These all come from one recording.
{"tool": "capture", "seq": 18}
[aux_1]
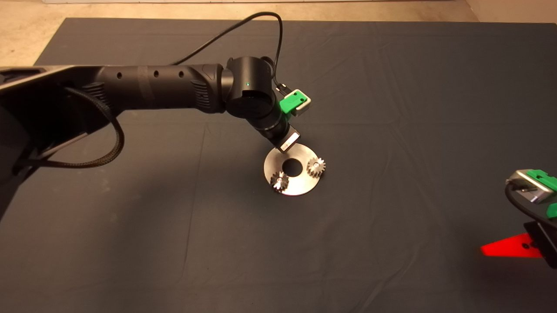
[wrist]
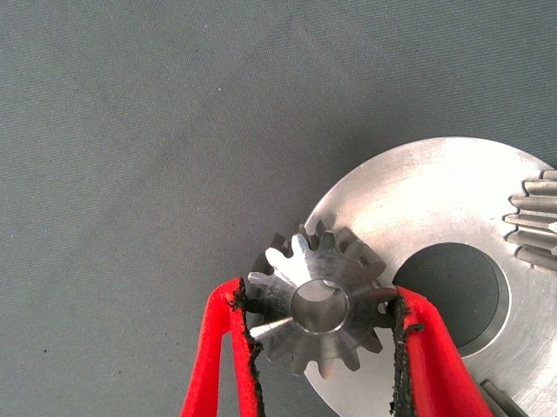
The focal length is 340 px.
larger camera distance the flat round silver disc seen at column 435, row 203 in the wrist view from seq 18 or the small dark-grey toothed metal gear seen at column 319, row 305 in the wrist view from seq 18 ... the flat round silver disc
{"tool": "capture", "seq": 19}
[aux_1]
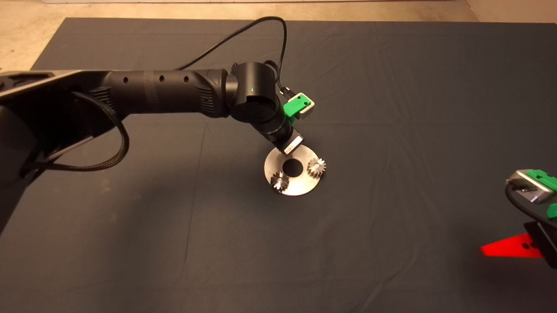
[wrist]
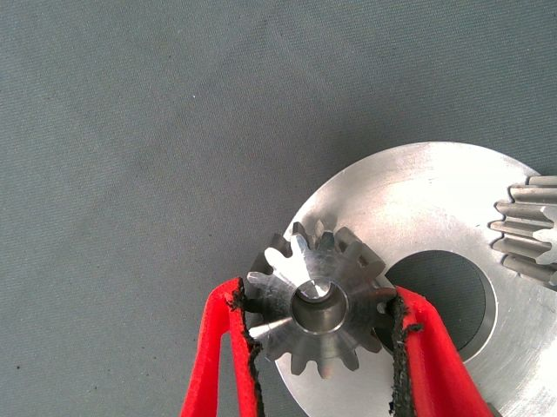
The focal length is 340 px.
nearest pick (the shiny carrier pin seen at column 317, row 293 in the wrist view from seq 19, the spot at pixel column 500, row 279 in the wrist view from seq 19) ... the shiny carrier pin seen at column 317, row 293 in the wrist view from seq 19
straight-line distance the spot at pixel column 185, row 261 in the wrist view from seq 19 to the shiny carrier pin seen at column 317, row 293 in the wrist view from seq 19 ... 0.073 metres
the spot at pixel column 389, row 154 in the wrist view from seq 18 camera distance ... 0.135 metres
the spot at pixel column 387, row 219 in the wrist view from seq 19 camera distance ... 0.132 metres
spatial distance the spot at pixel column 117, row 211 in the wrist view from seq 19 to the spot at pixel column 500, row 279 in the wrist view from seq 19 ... 0.160 metres
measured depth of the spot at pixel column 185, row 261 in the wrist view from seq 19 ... 0.145 metres
